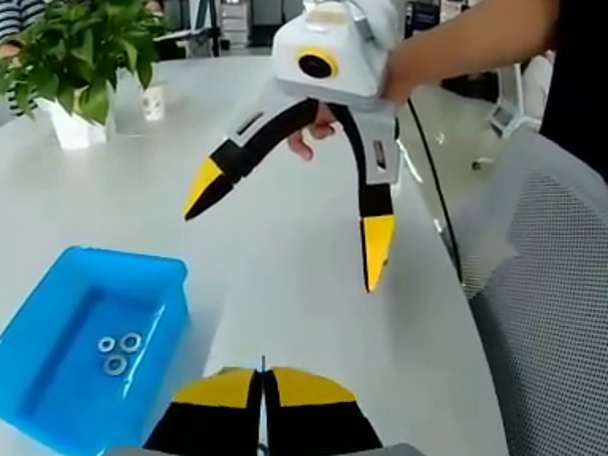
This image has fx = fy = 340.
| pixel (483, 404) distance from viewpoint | 20.8 cm |
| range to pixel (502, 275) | 29.6 cm |
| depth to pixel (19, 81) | 38.1 cm |
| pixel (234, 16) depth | 512.4 cm |
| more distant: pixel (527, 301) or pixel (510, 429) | pixel (527, 301) |
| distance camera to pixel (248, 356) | 24.1 cm |
